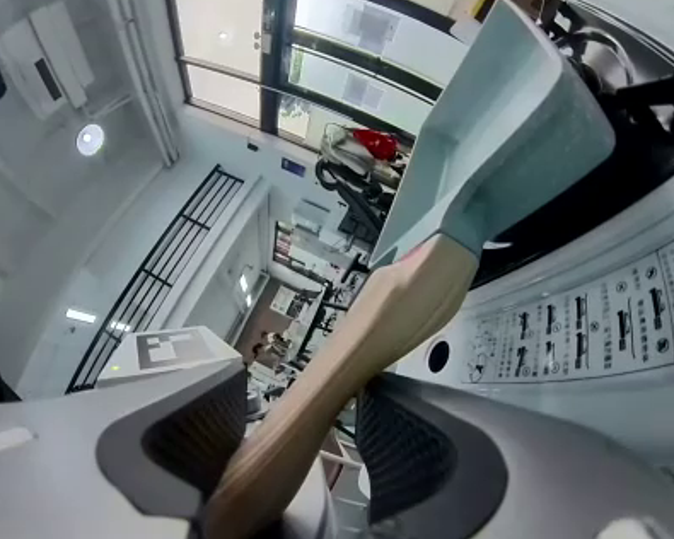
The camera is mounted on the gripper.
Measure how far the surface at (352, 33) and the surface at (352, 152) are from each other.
1.45 m

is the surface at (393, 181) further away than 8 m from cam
nope

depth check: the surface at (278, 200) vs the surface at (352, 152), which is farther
the surface at (278, 200)

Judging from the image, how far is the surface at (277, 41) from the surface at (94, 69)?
3.06 m

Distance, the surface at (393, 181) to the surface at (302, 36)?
2.24 m

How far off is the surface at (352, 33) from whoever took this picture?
2.21 m

